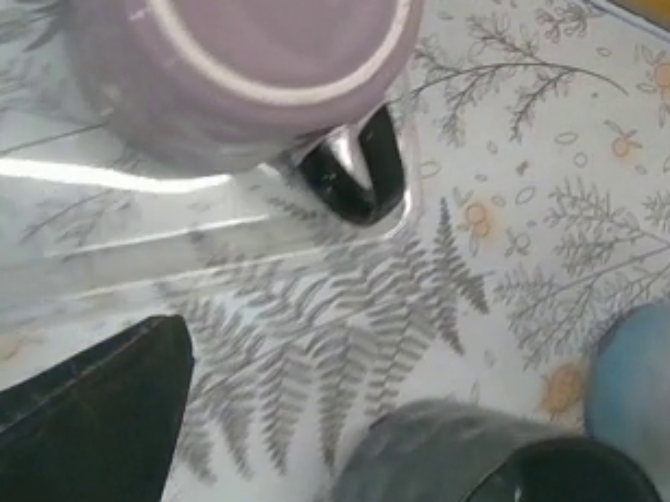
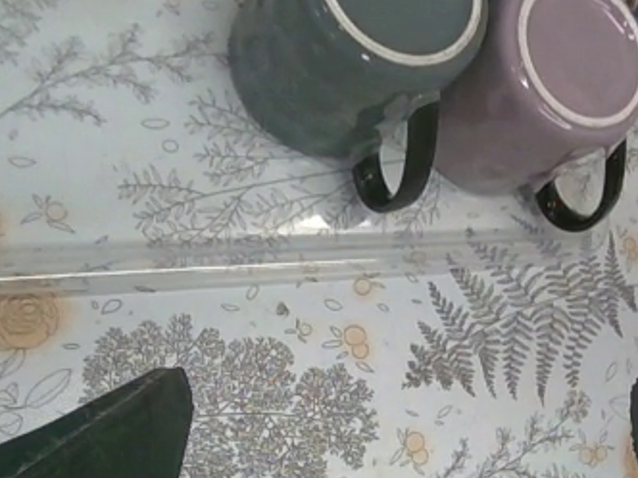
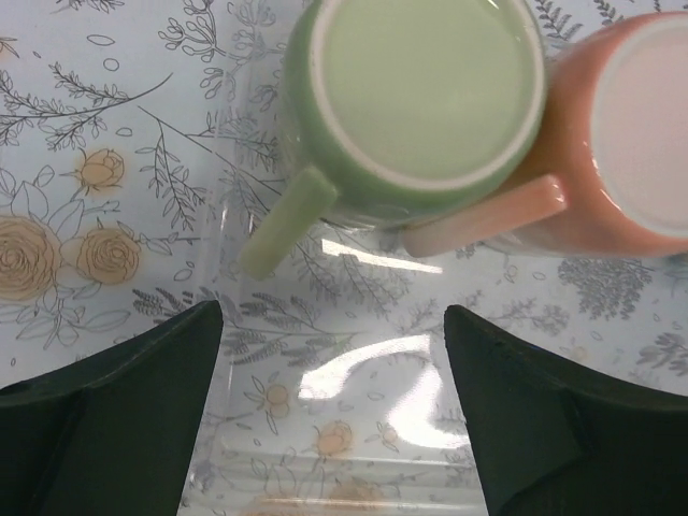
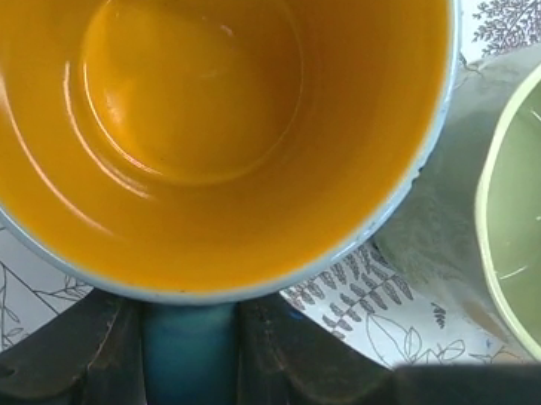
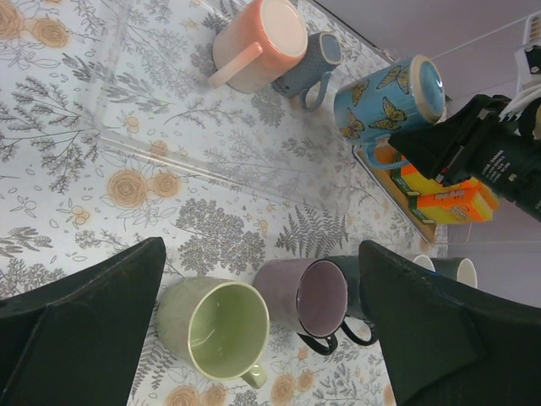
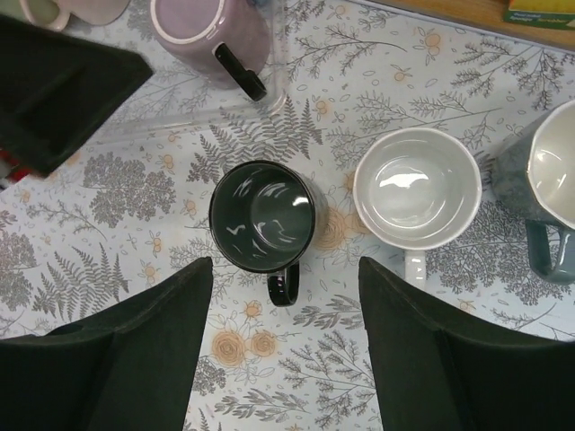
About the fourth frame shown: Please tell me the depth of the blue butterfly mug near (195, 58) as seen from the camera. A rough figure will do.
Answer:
5 inches
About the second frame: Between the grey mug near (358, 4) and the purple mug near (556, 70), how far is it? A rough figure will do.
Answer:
4 inches
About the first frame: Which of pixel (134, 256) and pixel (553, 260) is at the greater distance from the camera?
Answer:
Pixel (553, 260)
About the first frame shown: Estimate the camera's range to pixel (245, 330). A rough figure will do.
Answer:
12 inches
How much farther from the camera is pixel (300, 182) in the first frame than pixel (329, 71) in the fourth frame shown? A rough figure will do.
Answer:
7 inches
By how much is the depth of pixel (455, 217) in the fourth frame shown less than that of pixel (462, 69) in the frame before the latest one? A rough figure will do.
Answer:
23 inches
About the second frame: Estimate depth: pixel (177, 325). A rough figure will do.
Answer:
13 inches
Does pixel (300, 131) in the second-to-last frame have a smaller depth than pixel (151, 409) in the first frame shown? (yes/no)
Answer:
No
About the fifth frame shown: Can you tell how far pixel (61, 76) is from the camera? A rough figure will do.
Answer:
12 inches
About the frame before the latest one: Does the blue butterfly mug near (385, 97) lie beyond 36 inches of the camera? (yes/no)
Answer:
No
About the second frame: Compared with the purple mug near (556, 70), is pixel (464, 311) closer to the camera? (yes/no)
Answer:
No
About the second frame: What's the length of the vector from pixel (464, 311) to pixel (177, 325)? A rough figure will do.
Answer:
6 inches
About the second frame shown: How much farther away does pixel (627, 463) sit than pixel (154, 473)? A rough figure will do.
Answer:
10 inches
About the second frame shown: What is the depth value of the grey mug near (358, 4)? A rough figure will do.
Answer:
11 inches
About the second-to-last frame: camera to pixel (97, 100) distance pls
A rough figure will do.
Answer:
13 inches
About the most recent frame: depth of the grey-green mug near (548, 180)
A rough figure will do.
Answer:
12 inches
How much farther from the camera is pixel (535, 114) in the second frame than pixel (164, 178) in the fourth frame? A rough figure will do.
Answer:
7 inches
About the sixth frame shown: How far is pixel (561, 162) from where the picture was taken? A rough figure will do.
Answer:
12 inches
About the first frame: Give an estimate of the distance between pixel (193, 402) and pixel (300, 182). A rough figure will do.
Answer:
3 inches
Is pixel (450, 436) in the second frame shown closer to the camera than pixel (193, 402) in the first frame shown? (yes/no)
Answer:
No
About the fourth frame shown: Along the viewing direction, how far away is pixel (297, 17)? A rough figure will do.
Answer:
5 inches
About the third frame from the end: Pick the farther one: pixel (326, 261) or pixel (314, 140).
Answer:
Pixel (314, 140)
